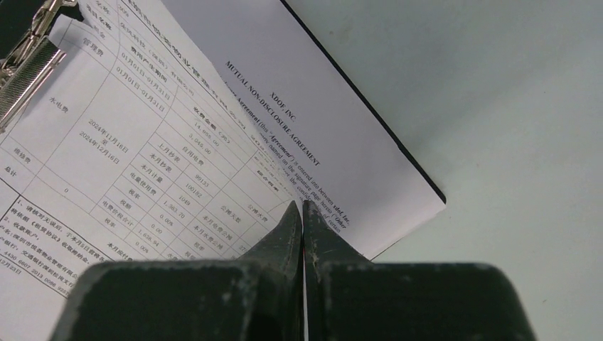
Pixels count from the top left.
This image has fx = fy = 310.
### Pixel (580, 262) is how far from the camera (cm)?
19.7

### Which sits in front relative to the camera, pixel (244, 304) or pixel (23, 136)?
pixel (244, 304)

### Looking at this photo, what's the depth of pixel (493, 183) (cm)?
18.5

### What's the camera depth reading for pixel (170, 67) (cm)?
17.0

